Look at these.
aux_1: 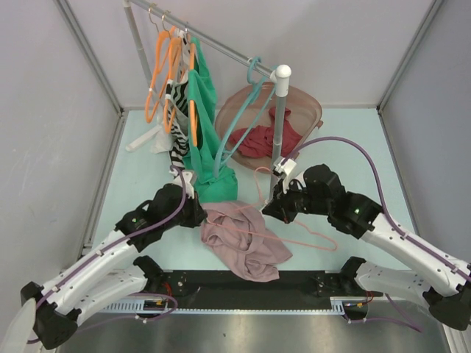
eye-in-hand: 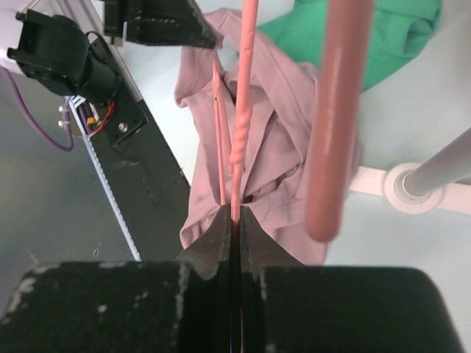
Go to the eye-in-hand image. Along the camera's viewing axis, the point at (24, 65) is 13.7 inches out.
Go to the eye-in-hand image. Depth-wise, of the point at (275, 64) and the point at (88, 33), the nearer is the point at (275, 64).
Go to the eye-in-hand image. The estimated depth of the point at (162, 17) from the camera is 9.9 inches.
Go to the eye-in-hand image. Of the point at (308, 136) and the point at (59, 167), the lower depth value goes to the point at (308, 136).
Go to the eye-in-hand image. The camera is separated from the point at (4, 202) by 21.0 inches.
